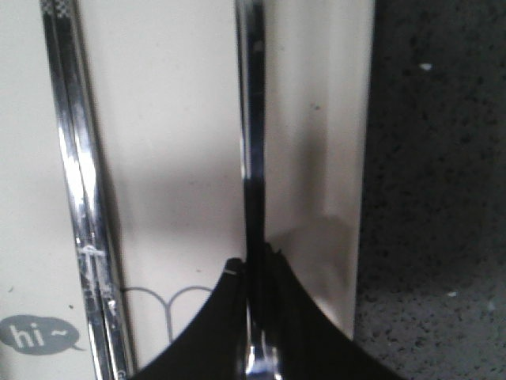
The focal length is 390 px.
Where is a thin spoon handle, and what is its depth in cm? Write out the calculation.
Position in the image: (77, 144)
Opposite edges: (67, 192), (101, 186)
Size in pixels = sqrt((101 - 67)**2 + (192 - 186)**2) = 35 px
True size ~ 1.2 cm
Distance from the camera = focal length * true size / size in pixels = 390 * 1.2 / 35 = 13.4 cm
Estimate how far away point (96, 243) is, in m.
0.132
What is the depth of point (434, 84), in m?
0.112
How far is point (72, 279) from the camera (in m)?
0.138
